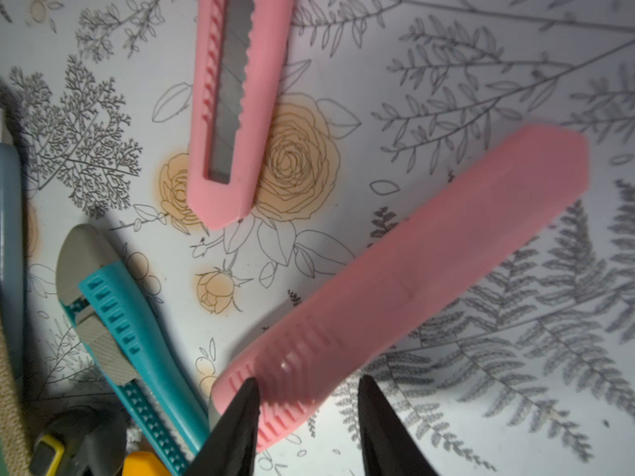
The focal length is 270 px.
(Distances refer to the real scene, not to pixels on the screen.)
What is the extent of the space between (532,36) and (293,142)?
72 mm

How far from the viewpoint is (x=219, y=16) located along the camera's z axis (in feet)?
0.267

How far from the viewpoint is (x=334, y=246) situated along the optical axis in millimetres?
97

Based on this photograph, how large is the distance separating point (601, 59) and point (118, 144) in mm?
160

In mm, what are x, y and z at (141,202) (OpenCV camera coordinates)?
(-74, -14, 109)

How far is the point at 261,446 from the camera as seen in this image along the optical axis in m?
0.095

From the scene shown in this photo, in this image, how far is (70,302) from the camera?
4.26 inches

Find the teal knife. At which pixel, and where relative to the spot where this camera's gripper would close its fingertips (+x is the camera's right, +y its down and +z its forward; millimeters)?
(127, 329), offset (-76, -15, 13)

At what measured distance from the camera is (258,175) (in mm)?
93

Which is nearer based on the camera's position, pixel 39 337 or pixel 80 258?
pixel 80 258

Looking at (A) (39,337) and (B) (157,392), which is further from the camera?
(A) (39,337)

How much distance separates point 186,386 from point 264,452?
0.046 meters

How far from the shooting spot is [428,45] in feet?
0.264

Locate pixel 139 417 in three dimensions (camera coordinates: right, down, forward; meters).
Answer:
(-0.082, 0.076, 0.117)

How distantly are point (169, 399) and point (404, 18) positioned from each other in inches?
6.24

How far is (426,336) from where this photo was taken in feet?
0.317

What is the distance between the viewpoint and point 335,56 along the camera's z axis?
8.5cm

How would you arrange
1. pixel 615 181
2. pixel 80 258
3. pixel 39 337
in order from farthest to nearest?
pixel 39 337 → pixel 80 258 → pixel 615 181

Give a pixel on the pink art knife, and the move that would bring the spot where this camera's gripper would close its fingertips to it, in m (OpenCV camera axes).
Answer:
(416, 279), offset (0.033, -0.040, -0.015)
